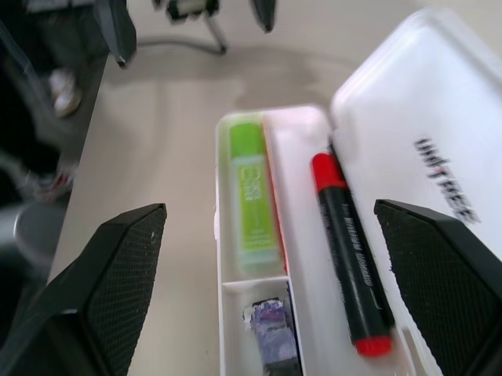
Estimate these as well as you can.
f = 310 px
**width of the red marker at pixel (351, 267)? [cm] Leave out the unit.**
2.2

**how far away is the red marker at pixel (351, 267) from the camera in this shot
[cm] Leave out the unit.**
17.1

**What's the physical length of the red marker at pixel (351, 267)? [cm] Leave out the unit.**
13.1

